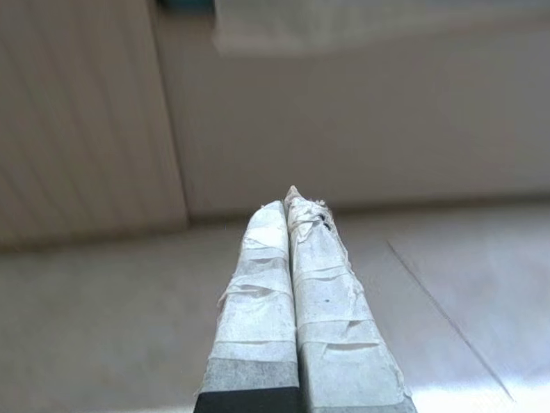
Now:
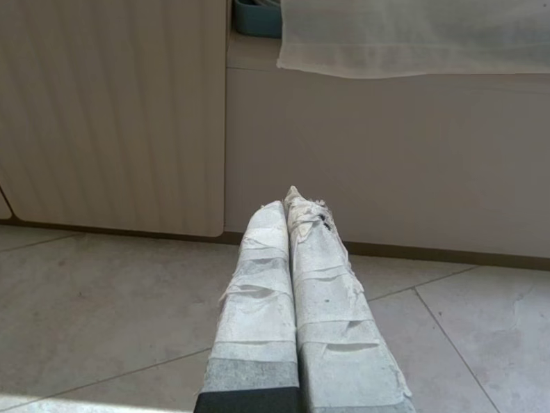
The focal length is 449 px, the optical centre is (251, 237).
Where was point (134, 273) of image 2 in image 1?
[101, 273]
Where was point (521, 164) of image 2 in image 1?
[483, 110]
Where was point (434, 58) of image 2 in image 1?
[384, 15]
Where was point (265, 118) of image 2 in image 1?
[211, 101]
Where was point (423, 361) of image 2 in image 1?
[403, 317]
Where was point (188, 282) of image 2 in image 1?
[159, 274]
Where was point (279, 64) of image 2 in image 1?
[215, 41]
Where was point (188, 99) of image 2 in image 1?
[121, 94]
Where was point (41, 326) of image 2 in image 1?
[15, 346]
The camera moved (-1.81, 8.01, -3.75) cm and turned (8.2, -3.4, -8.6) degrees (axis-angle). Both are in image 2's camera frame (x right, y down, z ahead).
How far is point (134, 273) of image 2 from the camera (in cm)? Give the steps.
In image 1: (101, 273)
Lens distortion: small
Without the rotation = (101, 273) rotated by (-8.2, 3.4, 8.6) degrees = (119, 316)
Disparity in y = 316 - 273 = 43 px
Pixels from centre = 316 - 237 = 79 px
Depth = (focal length * move down - pixels from centre * move ahead) / disparity = (449 * 8.01 - 79 * (-3.75)) / 43 = (3596.49 - (-296.25)) / 43 = 3892.74 / 43 = 90.5 cm
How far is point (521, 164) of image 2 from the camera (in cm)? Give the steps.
In image 1: (483, 110)
Lens distortion: small
Without the rotation = (483, 110) rotated by (-8.2, 3.4, 8.6) degrees = (524, 212)
Disparity in y = 212 - 164 = 48 px
Pixels from centre = 212 - 237 = -25 px
Depth = (focal length * move down - pixels from centre * move ahead) / disparity = (449 * 8.01 - (-25) * (-3.75)) / 48 = (3596.49 - 93.75) / 48 = 3502.74 / 48 = 73.0 cm
